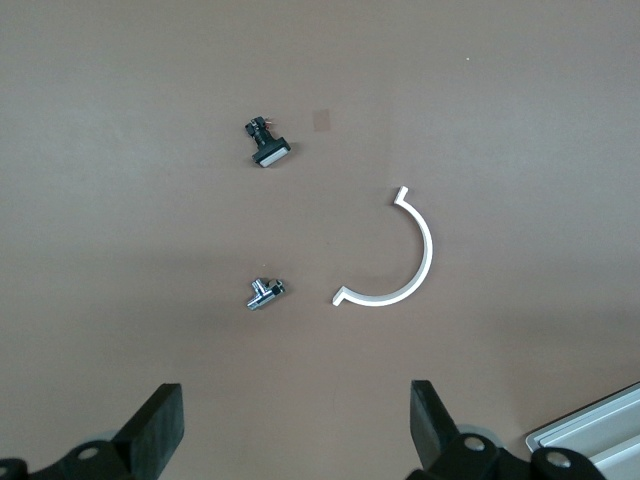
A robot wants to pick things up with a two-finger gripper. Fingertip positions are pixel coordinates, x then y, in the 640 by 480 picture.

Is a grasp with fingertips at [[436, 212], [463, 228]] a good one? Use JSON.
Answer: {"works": false, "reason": "misses"}

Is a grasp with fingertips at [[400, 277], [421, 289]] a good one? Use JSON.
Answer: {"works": true}

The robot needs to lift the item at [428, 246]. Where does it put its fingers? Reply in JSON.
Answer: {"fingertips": [[408, 269], [427, 281]]}

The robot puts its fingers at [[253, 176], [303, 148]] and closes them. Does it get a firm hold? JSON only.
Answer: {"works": false, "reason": "slips"}

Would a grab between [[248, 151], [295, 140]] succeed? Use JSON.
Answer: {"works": true}

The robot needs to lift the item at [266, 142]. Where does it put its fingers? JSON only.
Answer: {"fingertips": [[248, 156], [290, 136]]}

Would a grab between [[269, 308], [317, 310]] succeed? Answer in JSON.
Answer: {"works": false, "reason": "misses"}

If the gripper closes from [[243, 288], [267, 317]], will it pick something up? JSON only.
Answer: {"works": true}

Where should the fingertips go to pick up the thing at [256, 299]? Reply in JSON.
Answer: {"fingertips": [[253, 273], [272, 305]]}

